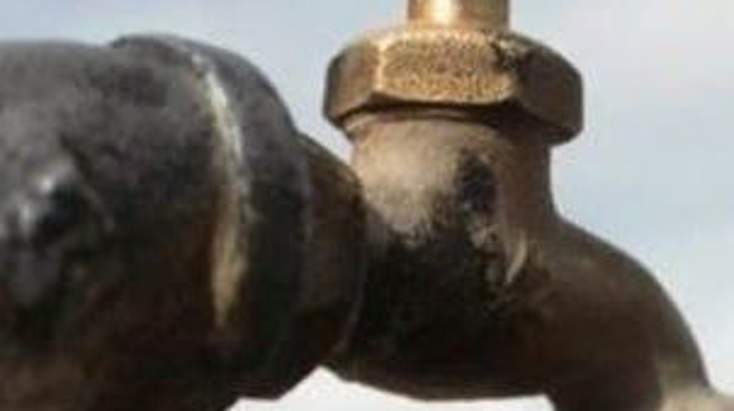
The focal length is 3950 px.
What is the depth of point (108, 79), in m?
0.381
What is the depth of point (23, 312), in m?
0.367
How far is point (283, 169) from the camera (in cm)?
38.7
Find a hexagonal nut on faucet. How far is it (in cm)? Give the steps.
Pixel: (455, 76)
Endpoints: (331, 69), (579, 83)
Span in pixels = √((579 − 331)² + (83 − 69)²) = 248 px
Real span ≈ 2.7 cm
Depth = focal length × real span ÷ span in pixels = 3950 × 2.7 ÷ 248 = 43.0 cm
